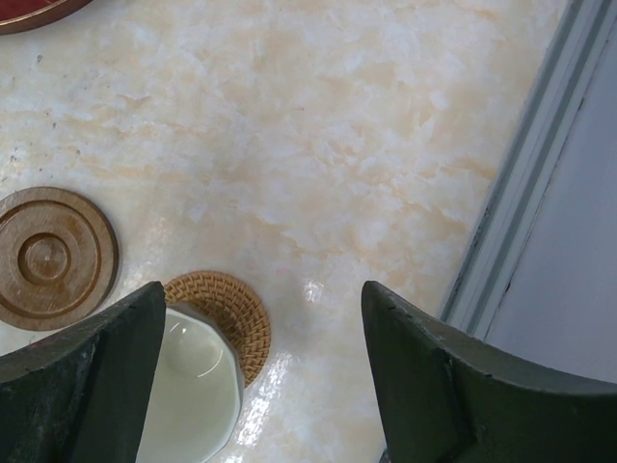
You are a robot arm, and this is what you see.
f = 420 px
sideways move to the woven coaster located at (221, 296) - 4 cm to the left
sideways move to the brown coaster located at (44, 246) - 17 cm to the left
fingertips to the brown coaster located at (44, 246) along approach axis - 12 cm
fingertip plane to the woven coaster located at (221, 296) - 9 cm
